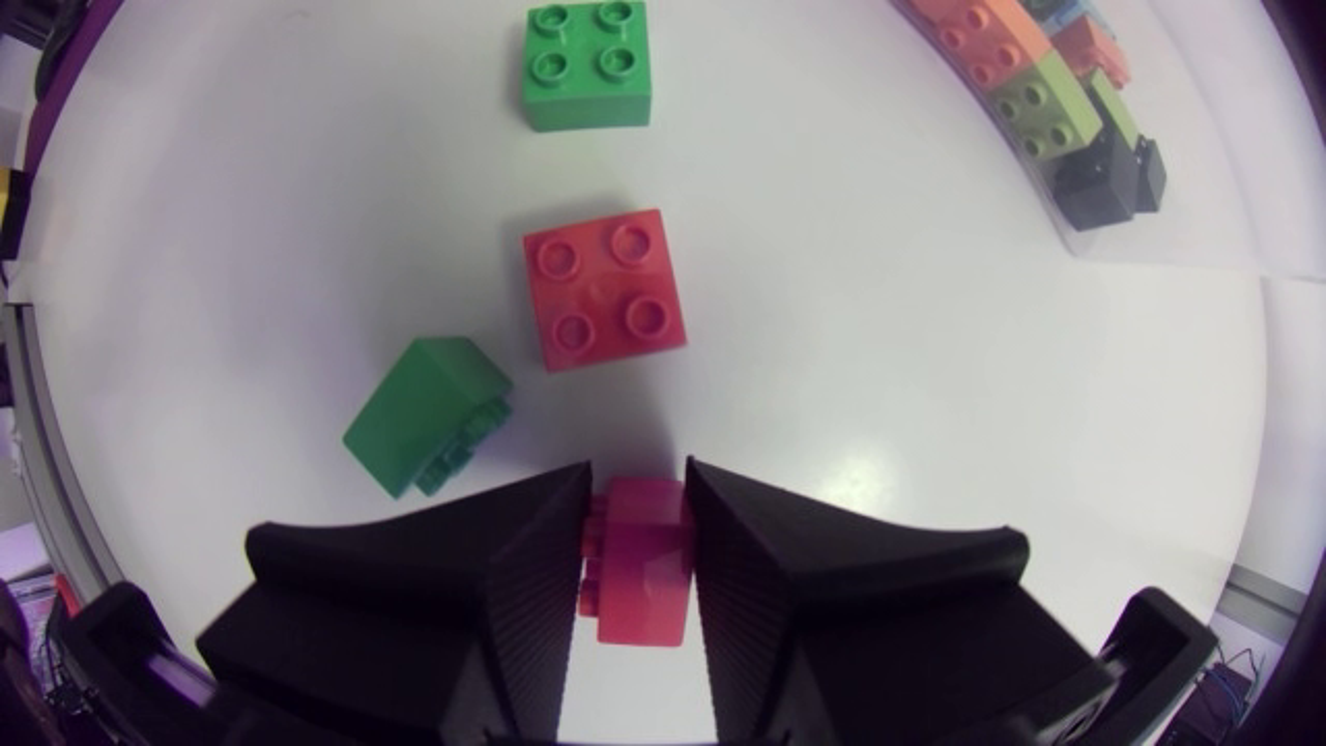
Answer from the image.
what depth is the tilted green brick at (x=427, y=415) at
A) 4.3 cm B) 2.1 cm C) 9.0 cm D) 18.6 cm

C) 9.0 cm

In the real world, how wide is the red brick at (x=603, y=289)?
A) 3.1 cm B) 1.5 cm C) 0.7 cm

A) 3.1 cm

What's the distance to the pinkish-red brick at (x=637, y=570) from the camera position?
A) 29.4 cm B) 8.8 cm C) 4.8 cm D) 16.1 cm

B) 8.8 cm

